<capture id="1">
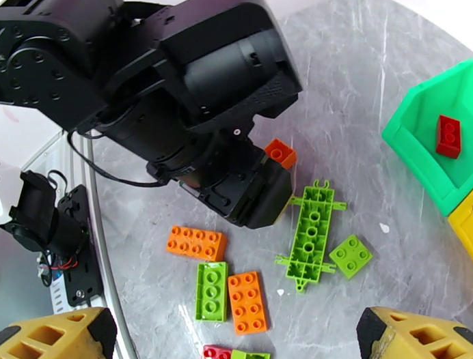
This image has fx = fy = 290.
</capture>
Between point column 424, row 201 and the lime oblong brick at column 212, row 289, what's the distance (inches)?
9.9 inches
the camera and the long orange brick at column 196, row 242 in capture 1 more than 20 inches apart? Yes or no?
no
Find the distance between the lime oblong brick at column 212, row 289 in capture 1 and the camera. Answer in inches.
11.3 inches
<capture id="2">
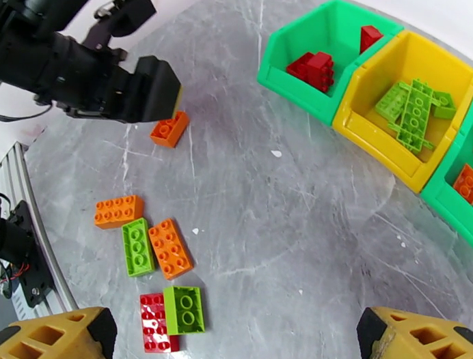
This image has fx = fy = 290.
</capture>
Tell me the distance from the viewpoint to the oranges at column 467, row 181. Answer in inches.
9.2 inches
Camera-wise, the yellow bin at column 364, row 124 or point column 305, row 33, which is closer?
the yellow bin at column 364, row 124
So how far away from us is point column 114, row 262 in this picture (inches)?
12.5 inches
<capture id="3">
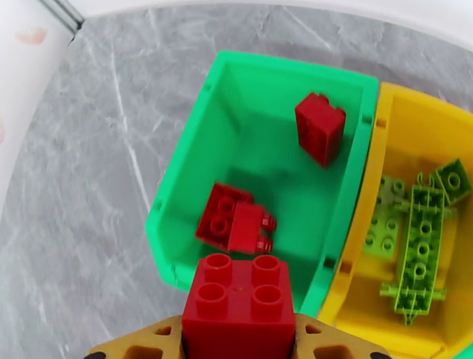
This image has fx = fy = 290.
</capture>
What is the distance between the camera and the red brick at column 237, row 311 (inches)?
2.8 inches
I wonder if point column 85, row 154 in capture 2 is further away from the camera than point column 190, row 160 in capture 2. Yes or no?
yes
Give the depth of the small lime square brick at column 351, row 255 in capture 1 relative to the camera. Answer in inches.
9.8 inches
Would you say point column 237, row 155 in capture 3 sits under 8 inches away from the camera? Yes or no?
no
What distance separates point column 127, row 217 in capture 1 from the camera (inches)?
14.8 inches
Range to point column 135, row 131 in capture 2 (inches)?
16.2 inches
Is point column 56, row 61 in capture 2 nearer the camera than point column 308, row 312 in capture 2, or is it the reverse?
point column 56, row 61 in capture 2
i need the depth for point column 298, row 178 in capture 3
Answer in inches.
9.4 inches
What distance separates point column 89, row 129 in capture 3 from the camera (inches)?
12.8 inches
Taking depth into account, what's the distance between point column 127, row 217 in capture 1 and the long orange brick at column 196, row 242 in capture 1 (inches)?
5.1 inches
